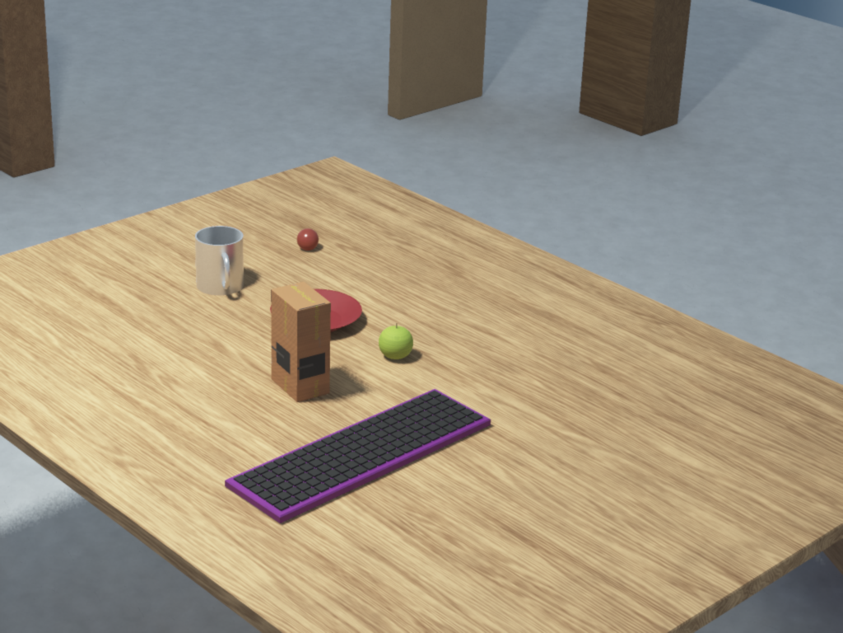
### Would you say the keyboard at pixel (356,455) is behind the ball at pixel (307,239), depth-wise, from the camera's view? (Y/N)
N.

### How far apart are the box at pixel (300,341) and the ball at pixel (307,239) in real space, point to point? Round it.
0.6 metres.

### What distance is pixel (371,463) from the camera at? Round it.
2.6 metres.

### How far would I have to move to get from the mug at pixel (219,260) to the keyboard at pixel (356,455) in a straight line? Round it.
0.6 metres.

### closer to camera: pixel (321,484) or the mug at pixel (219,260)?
Pixel (321,484).

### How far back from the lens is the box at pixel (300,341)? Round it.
2.7 metres.

